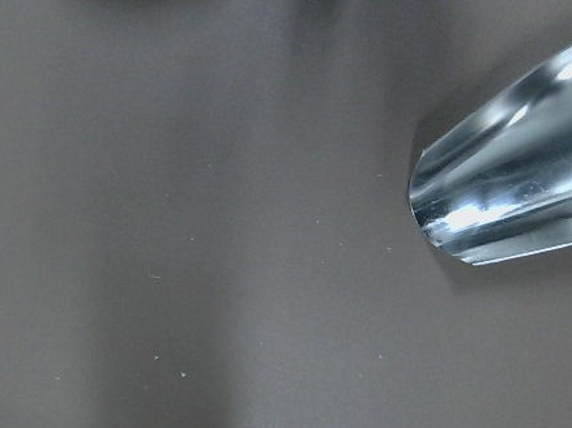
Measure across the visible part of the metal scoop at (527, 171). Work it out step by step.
True size ≈ 8.9 cm
Opposite edges: (508, 87), (546, 250)
Size in the image = √((546 - 508)² + (250 - 87)²) = 167 px
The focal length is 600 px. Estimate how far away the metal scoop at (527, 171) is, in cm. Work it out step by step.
Depth = focal length × true size / size in the image = 600 × 8.9 / 167 = 32.0 cm
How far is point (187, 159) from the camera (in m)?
0.363
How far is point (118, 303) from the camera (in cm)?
37.4
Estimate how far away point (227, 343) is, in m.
0.367
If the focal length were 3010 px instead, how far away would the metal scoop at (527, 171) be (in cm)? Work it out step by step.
Depth = focal length × true size / size in the image = 3010 × 8.9 / 167 = 160.4 cm
